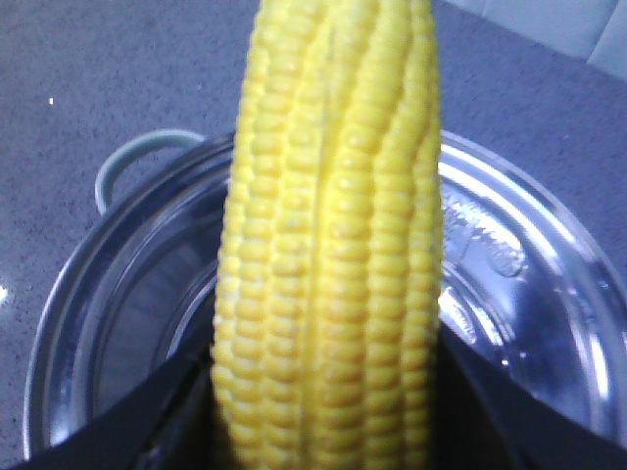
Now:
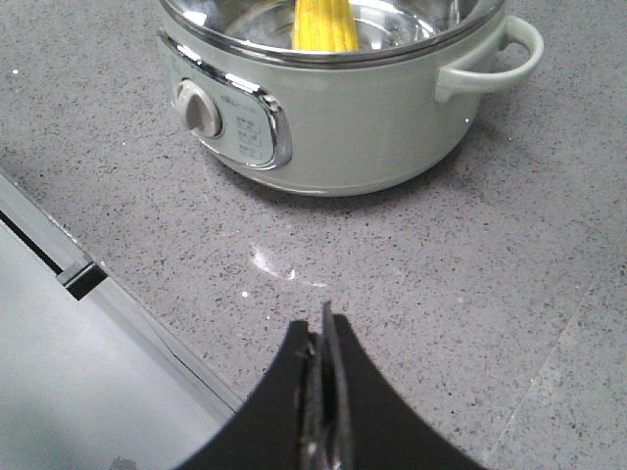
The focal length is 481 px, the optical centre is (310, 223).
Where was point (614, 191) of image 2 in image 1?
out of view
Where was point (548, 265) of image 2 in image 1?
out of view
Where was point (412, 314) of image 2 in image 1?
out of view
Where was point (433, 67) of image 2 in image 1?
out of view
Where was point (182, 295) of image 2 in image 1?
out of view
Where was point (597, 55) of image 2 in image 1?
out of view
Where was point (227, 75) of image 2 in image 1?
out of view
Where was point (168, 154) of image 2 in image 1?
out of view
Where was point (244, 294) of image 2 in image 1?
out of view
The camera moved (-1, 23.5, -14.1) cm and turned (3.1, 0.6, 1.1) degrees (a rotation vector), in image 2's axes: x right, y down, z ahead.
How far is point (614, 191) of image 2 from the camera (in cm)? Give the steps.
In image 1: out of view, so can't triangulate
Depth by eye ≈ 37.6 cm
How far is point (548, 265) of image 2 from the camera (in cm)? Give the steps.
In image 1: out of view, so can't triangulate
Depth by eye ≈ 34.1 cm
